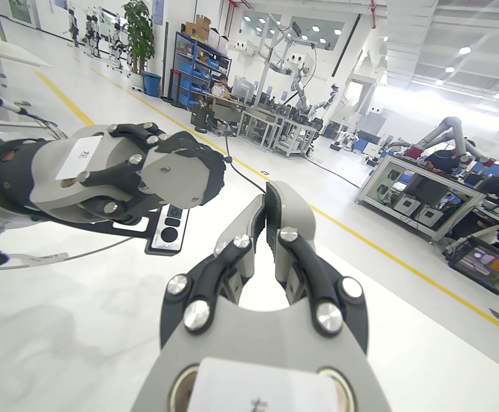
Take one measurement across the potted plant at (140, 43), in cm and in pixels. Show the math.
Actual span ≈ 53.1 cm
Edges: (129, 44), (153, 42)
Apparent span = √((153 − 129)² + (44 − 42)²) = 24 px
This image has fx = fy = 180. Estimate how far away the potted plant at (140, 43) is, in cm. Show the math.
Depth = focal length × actual span / apparent span = 180 × 53.1 / 24 = 398.2 cm
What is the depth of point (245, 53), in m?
5.051
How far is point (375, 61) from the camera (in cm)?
516.4
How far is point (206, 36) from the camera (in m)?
3.965
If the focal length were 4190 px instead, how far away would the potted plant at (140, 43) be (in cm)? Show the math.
Depth = focal length × actual span / apparent span = 4190 × 53.1 / 24 = 9270.4 cm
